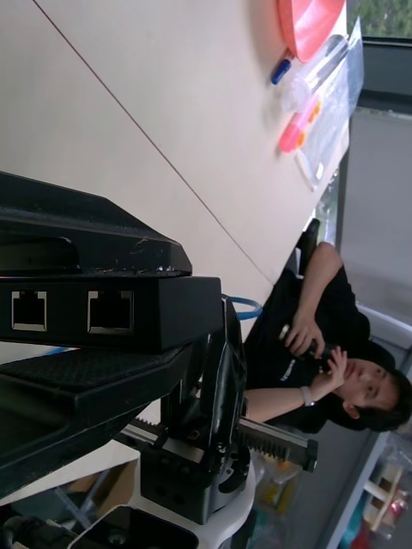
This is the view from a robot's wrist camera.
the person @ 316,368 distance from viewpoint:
0.988 m
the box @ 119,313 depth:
0.079 m
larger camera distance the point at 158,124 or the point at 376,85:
the point at 376,85
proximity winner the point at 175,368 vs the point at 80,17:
the point at 175,368
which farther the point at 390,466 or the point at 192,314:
the point at 390,466
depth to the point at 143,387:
0.068 m
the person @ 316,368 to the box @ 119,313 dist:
1.013 m
